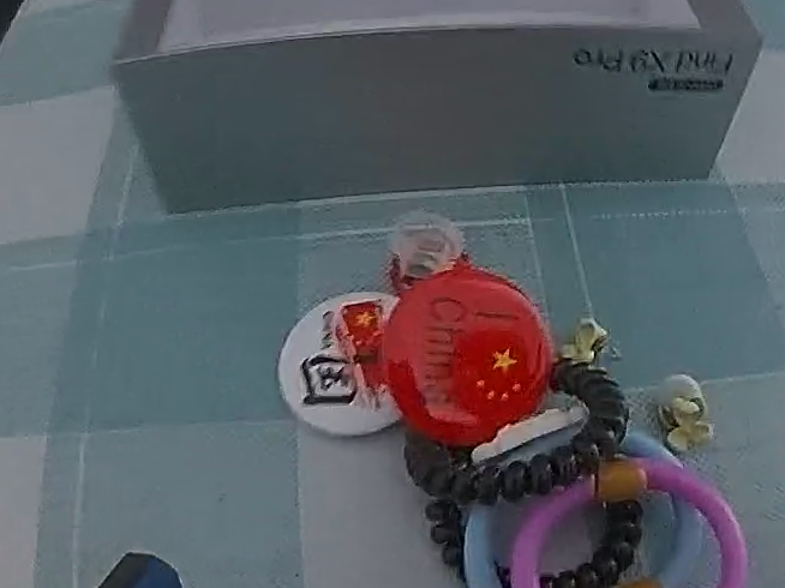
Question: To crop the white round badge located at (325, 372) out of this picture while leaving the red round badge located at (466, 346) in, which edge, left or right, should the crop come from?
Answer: left

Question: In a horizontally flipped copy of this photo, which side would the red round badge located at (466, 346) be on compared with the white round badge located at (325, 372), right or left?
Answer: left

